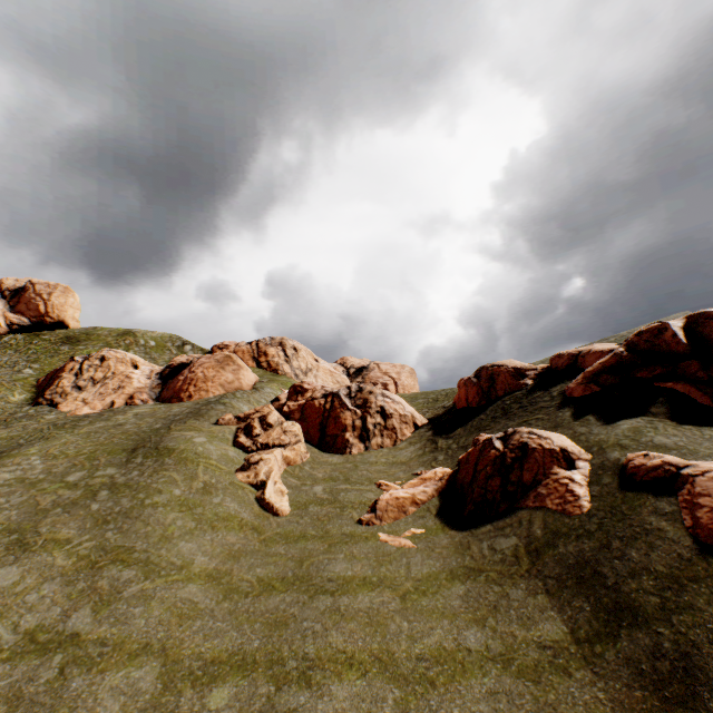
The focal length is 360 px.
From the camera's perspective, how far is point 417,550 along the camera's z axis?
1380cm

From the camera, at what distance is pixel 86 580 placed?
12.6 meters

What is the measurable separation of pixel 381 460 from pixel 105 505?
52.8ft

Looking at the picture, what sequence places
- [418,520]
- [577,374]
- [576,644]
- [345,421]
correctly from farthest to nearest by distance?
[345,421] → [577,374] → [418,520] → [576,644]

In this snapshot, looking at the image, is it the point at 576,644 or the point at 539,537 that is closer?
the point at 576,644

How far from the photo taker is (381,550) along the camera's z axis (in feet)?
46.6

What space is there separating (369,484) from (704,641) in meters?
15.3

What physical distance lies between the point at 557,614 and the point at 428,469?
12.4 meters

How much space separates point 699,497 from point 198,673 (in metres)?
14.7

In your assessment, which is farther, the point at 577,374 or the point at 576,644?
the point at 577,374

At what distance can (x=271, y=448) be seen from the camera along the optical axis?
23.6m

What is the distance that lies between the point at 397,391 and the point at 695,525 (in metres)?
53.1

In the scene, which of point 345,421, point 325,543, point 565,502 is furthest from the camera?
point 345,421

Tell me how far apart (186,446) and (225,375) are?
47.9 ft

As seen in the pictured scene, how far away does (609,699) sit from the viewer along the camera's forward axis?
7.33m

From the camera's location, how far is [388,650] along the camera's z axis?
9.48m

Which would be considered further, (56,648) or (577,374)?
(577,374)

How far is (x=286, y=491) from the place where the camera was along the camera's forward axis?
20203 millimetres

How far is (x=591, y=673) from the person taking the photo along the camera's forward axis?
7895 millimetres

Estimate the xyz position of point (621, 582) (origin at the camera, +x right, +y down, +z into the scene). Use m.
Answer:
(6.96, 5.93, 9.38)

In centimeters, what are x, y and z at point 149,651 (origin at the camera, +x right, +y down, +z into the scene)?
(-583, 831, 1005)

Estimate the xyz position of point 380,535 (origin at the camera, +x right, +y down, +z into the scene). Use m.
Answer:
(1.03, 7.71, 15.37)

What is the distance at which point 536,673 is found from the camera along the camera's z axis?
8195 mm
